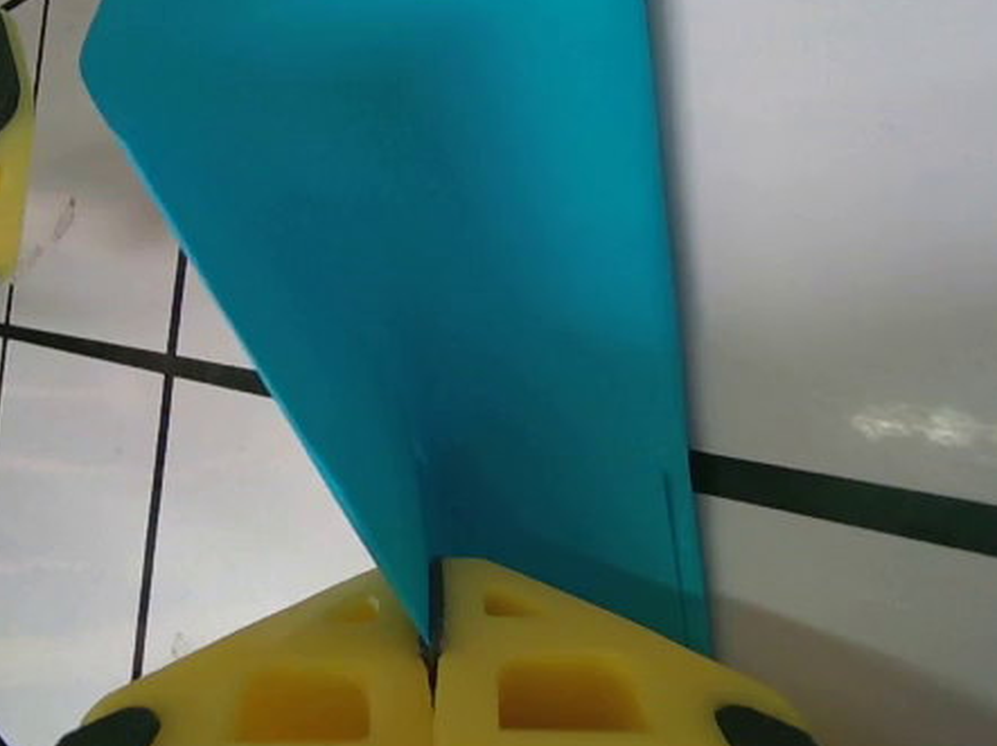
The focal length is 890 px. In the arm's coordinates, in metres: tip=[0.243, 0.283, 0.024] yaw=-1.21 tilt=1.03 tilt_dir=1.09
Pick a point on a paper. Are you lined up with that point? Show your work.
Paper: pixel (438, 185)
Spot straight below the gripper: (525, 600)
Gap right in the picture ~ -0.002 m
Gap up in the picture ~ 0.048 m
Picture right, in the arm's axes = (cos(yaw), sin(yaw)) = (cos(-1.21), sin(-1.21)) = (0.353, -0.936)
Picture up, in the arm's axes = (-sin(yaw), cos(yaw)) = (0.936, 0.353)
Move = gap right * picture right + gap up * picture up = -0.002 * (0.353, -0.936) + 0.048 * (0.936, 0.353) = (0.044, 0.019) m
Goal = tip + move = (0.243, 0.283) + (0.044, 0.019) = (0.287, 0.302) m
Length of the move = sqrt(0.044**2 + 0.019**2) = 0.048 m
Lined up (within 0.02 m)? 0.048 >= 0.02, so no
